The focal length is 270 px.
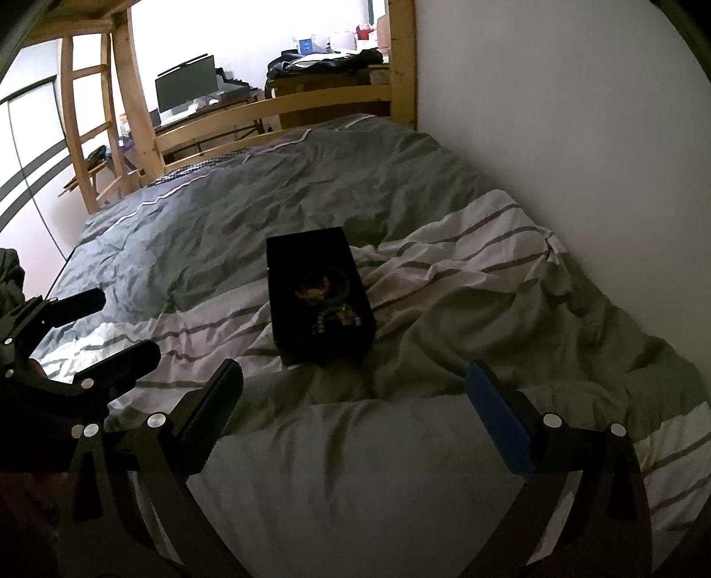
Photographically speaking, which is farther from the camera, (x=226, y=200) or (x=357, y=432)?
(x=226, y=200)

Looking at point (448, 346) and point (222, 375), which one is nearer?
point (222, 375)

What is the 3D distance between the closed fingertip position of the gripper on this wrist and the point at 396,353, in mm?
217

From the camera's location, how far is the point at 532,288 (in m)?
0.346

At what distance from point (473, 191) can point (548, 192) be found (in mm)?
181

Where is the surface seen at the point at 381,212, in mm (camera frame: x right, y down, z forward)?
(50, -139, 500)

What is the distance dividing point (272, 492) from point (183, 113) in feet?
7.592

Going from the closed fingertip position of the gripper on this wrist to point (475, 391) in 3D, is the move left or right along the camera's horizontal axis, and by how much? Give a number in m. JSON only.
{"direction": "right", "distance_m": 0.047}

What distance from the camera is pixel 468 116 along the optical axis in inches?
25.14

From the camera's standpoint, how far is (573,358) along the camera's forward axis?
266mm

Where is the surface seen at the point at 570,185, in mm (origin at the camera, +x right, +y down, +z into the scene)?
(408, -193, 374)

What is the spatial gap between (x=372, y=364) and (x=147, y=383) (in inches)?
13.25

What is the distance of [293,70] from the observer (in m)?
0.826

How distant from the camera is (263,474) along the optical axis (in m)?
0.165

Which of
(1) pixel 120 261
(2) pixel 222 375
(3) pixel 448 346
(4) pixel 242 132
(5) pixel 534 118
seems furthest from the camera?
(4) pixel 242 132

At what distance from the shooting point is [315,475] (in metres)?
0.154

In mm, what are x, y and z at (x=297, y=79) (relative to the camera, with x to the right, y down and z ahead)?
(-230, -827, 848)

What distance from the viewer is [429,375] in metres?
0.280

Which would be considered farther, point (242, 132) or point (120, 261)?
point (242, 132)

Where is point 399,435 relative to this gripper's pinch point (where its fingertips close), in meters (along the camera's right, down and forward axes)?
(0.030, 0.067, 0.041)

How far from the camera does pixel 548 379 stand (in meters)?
0.266

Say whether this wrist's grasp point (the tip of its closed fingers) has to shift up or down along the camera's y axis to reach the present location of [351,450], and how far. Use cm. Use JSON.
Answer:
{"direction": "down", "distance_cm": 7.8}

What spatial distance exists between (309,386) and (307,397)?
0.014m

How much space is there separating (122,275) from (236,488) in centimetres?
58.7

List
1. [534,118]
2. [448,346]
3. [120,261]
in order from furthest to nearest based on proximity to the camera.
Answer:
[120,261] > [534,118] > [448,346]

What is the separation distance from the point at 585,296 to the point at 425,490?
0.388 m

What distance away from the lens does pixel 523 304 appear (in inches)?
12.91
